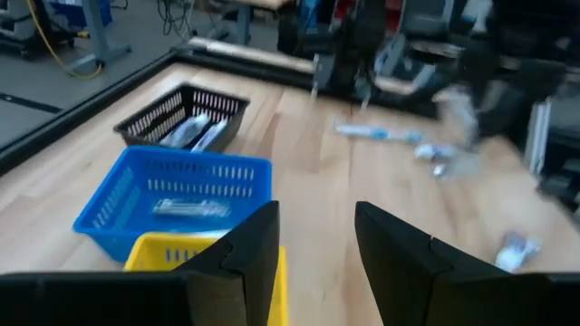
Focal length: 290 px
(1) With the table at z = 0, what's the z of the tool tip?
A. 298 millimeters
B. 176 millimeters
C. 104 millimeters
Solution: B.
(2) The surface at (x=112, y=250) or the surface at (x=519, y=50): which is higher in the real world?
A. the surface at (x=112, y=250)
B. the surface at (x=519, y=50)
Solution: B.
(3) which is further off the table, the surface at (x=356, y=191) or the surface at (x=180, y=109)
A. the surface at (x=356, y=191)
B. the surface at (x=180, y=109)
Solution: B.
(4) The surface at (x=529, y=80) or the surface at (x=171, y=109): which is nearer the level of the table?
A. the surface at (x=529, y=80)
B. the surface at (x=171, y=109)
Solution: B.
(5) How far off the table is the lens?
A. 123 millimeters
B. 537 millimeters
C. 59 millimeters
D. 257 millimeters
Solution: D.
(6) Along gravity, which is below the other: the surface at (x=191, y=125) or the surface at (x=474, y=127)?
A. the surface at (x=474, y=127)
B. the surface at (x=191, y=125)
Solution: B.
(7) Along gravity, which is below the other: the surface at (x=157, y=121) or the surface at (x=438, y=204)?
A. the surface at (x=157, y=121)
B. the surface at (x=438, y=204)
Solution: B.
